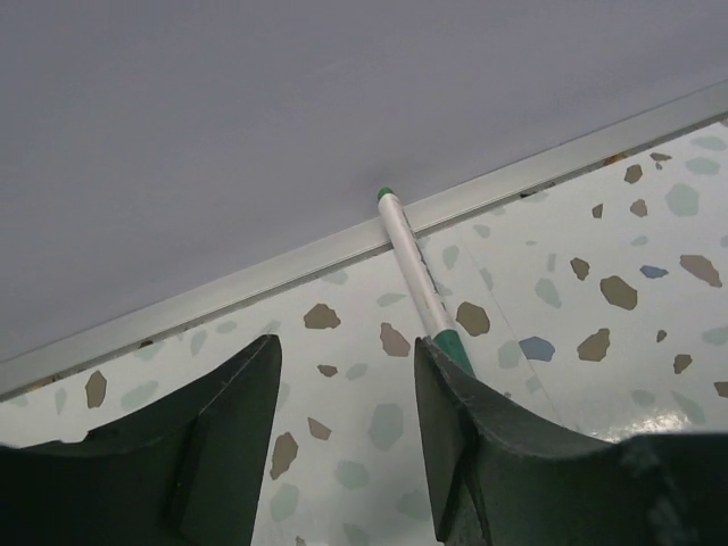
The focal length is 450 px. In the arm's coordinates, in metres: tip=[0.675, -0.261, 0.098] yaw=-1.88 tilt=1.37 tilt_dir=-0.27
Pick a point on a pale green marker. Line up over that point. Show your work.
Pale green marker: at (438, 323)
Going straight down, the gripper lands at: (378, 402)
Gap right in the image ~ 0.031 m
Gap up in the image ~ 0.035 m
Image right, in the arm's axes = (cos(yaw), sin(yaw)) = (cos(-1.88), sin(-1.88)) = (-0.304, -0.953)
Image up, in the arm's axes = (-sin(yaw), cos(yaw)) = (0.953, -0.304)
Move = gap right * image right + gap up * image up = 0.031 * (-0.304, -0.953) + 0.035 * (0.953, -0.304) = (0.024, -0.040) m
Goal = tip + move = (0.675, -0.261) + (0.024, -0.040) = (0.699, -0.301) m
Distance to move = sqrt(0.024**2 + (-0.040)**2) = 0.047 m
Lined up already (within 0.02 m)? 0.047 >= 0.02, so no
